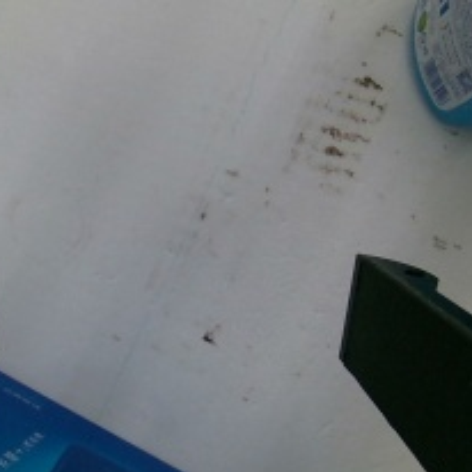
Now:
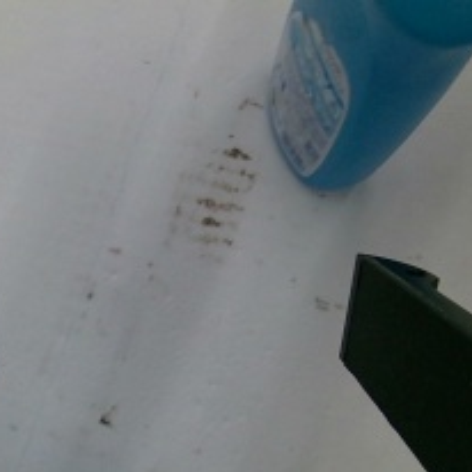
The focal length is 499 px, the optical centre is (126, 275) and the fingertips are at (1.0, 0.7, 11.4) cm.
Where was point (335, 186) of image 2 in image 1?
out of view
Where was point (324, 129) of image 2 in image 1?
out of view
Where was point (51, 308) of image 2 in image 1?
[162, 225]
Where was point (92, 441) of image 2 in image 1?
[194, 356]
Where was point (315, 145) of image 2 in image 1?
out of view
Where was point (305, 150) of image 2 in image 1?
[458, 80]
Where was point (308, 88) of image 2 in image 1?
out of view
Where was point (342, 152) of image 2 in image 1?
out of view
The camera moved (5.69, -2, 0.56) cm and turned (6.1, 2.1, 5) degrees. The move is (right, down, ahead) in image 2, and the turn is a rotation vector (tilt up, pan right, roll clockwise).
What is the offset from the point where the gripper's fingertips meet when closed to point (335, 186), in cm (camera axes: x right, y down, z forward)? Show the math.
Same point in image 1: out of view, so can't triangulate
Depth ≈ 27.8 cm
Right of the camera = (x - centre x) · depth / focal length = (335 - 126) · 27.8 / 499 = 11.6 cm
Down from the camera = (y - centre y) · depth / focal length = (186 - 275) · 27.8 / 499 = -5.0 cm
From the fingertips = (right, down, depth) - fingertips = (11.6, -5.0, 27.8) - (1.0, 0.7, 11.4) = (10.6, -5.7, 16.4) cm
Between the fingers? no
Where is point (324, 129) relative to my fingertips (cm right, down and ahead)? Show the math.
Same point in image 1: out of view, so can't triangulate
Depth ≈ 23.1 cm
Right of the camera = (x - centre x) · depth / focal length = (324 - 126) · 23.1 / 499 = 9.2 cm
Down from the camera = (y - centre y) · depth / focal length = (129 - 275) · 23.1 / 499 = -6.8 cm
From the fingertips = (right, down, depth) - fingertips = (9.2, -6.8, 23.1) - (1.0, 0.7, 11.4) = (8.2, -7.5, 11.7) cm
Between the fingers? no
